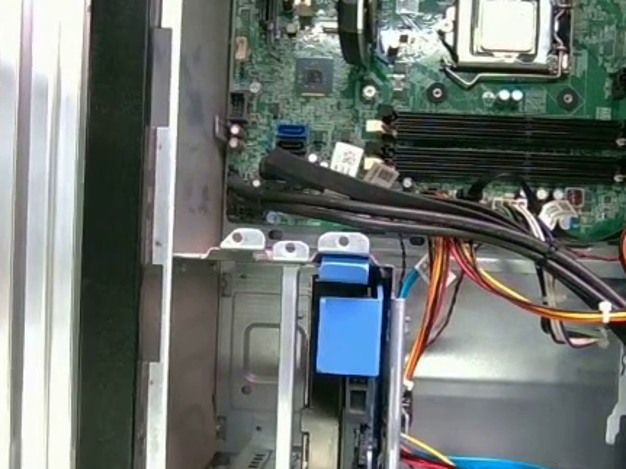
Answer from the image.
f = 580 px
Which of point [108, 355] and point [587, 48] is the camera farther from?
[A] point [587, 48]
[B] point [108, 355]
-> [A]
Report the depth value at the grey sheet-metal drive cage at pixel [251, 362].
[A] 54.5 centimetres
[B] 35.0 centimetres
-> [B]
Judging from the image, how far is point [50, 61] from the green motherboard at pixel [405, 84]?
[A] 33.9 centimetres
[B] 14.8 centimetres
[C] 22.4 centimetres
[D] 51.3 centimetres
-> [C]
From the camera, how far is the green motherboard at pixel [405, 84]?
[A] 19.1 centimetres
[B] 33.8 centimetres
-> [B]
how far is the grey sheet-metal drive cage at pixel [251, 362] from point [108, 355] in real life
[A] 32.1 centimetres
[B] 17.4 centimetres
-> [B]
